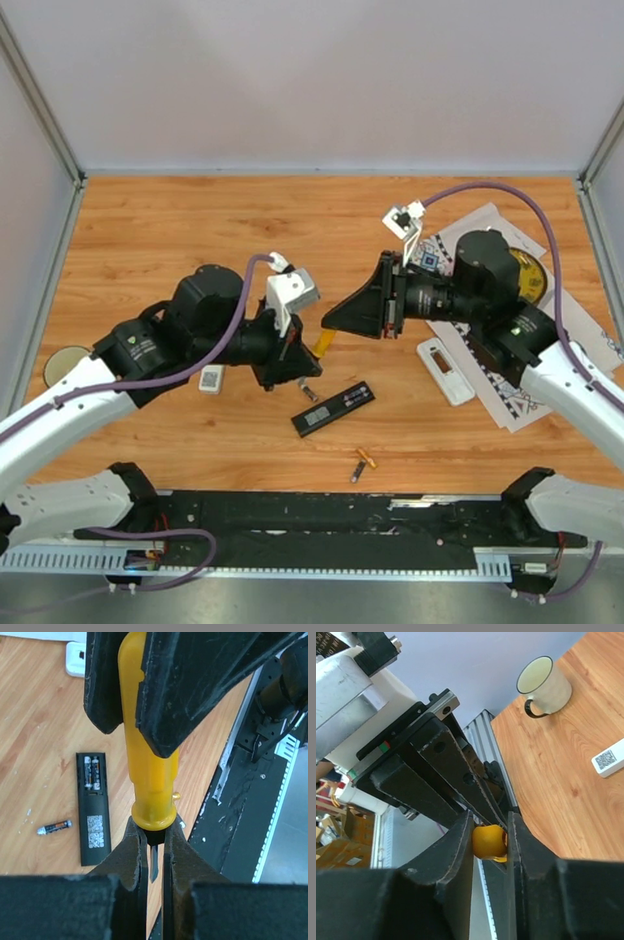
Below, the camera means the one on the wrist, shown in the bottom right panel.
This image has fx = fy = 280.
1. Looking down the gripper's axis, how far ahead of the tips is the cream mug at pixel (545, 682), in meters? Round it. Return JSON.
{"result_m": 0.41}
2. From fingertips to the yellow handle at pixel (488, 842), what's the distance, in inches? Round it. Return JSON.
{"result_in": 1}
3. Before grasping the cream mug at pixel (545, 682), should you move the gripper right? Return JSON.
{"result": true}
